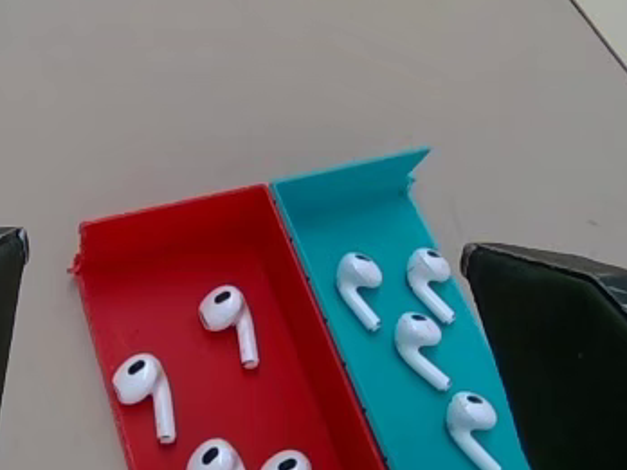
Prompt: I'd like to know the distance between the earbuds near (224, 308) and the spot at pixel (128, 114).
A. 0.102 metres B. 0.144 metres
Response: A. 0.102 metres

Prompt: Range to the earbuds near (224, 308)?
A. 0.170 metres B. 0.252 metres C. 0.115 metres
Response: B. 0.252 metres

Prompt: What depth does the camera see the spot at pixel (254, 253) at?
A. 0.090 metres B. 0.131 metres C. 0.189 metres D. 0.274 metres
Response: D. 0.274 metres

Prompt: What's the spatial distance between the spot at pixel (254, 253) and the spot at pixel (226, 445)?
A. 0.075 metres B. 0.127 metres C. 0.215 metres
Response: A. 0.075 metres

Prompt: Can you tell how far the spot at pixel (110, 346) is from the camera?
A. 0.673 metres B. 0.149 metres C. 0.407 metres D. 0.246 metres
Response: D. 0.246 metres

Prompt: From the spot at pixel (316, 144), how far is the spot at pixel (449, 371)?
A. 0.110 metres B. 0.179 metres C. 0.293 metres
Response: A. 0.110 metres

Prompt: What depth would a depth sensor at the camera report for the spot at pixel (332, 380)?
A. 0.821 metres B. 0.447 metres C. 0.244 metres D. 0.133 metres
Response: C. 0.244 metres

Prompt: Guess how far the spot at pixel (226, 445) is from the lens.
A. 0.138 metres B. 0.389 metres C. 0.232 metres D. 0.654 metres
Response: C. 0.232 metres

